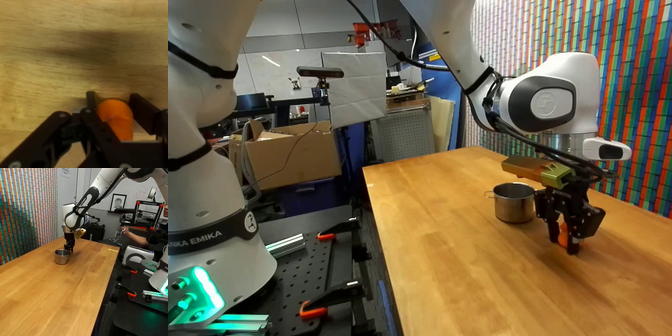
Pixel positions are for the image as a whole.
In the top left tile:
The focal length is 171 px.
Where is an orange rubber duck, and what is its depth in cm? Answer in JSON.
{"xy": [115, 112], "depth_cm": 14.9}
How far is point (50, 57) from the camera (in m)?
0.16
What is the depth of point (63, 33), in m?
0.16
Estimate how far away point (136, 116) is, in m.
0.15
